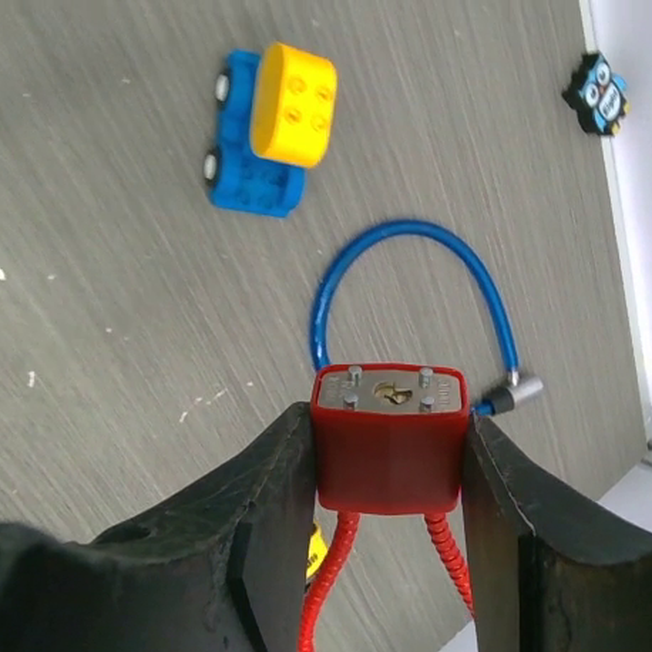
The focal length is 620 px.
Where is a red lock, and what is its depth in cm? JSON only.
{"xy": [387, 406], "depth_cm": 12.9}
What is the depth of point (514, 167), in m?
0.545
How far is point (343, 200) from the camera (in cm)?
45.5
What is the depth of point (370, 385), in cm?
13.4
